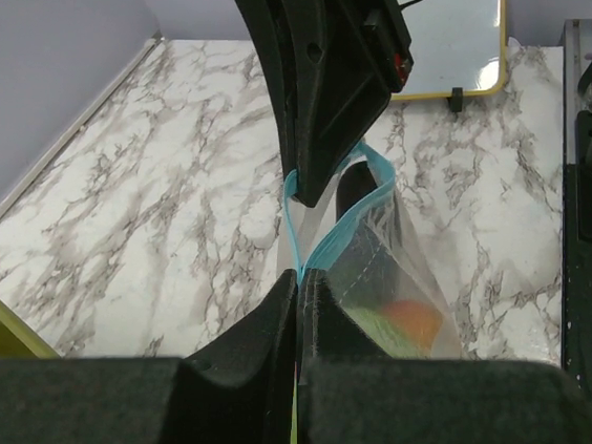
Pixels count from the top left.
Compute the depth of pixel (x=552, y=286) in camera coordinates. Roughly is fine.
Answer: 42 cm
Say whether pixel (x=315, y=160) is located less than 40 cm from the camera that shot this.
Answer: Yep
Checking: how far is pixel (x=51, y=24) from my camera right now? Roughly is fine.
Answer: 73 cm
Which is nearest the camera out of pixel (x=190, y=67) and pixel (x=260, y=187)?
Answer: Pixel (x=260, y=187)
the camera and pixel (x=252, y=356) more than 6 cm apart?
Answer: Yep
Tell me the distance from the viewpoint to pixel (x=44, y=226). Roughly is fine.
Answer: 63 cm
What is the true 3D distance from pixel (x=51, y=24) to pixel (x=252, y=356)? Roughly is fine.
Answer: 82 cm
